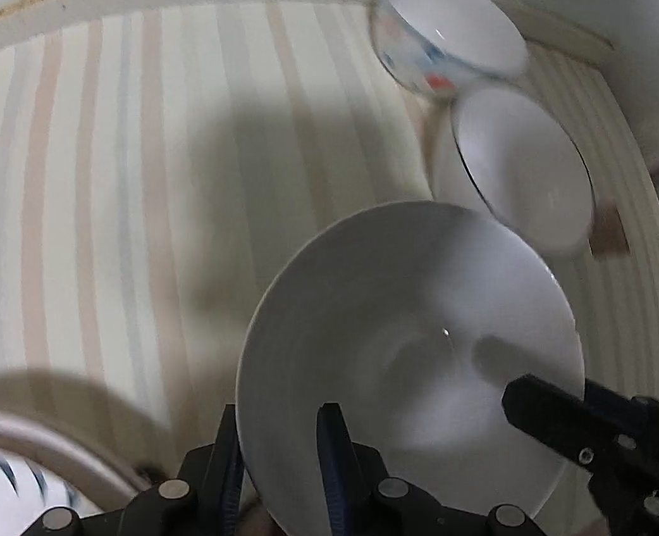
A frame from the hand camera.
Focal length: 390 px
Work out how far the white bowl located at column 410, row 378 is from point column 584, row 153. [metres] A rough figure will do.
0.32m.

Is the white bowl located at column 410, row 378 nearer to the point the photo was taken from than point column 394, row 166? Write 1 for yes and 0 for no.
1

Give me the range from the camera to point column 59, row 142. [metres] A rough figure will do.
0.19m.

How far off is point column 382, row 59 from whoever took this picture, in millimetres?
259mm.

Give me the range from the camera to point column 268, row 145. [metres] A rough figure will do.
0.22m.

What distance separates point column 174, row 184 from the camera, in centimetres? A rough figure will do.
20cm.

